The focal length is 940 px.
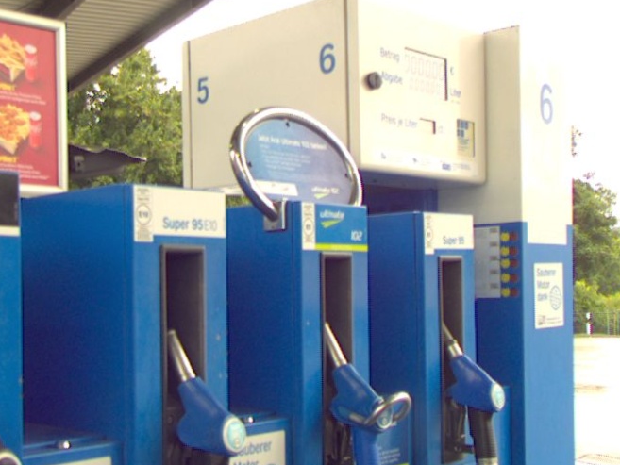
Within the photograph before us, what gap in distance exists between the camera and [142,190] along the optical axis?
1.64 m

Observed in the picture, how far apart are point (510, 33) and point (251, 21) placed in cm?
70

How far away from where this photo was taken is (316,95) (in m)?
2.00

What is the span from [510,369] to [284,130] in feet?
65.6

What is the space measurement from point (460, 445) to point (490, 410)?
300 cm

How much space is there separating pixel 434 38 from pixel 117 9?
64cm

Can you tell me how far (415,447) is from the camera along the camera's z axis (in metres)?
9.72

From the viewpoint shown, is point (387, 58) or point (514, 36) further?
point (514, 36)

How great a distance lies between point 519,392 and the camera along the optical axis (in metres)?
15.7

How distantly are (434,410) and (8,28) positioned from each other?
31.6 ft

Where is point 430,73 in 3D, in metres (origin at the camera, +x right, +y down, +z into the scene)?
(0.25, -0.34, 2.17)

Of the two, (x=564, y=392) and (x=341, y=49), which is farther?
(x=564, y=392)

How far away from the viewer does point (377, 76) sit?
2035 mm

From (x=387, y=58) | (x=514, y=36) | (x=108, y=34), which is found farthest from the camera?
(x=514, y=36)

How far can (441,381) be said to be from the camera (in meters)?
10.6

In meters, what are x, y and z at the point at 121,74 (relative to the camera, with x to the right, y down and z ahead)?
(-0.32, -0.25, 1.55)

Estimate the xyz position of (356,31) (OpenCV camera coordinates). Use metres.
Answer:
(0.08, -0.38, 1.91)

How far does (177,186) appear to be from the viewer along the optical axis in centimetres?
159

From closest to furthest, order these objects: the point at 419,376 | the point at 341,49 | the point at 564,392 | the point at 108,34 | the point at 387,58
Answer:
1. the point at 108,34
2. the point at 341,49
3. the point at 387,58
4. the point at 419,376
5. the point at 564,392

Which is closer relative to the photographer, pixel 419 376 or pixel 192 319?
pixel 192 319

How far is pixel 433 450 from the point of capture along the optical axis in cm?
964

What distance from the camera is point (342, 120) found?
1.94 meters

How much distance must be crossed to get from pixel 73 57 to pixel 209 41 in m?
0.64
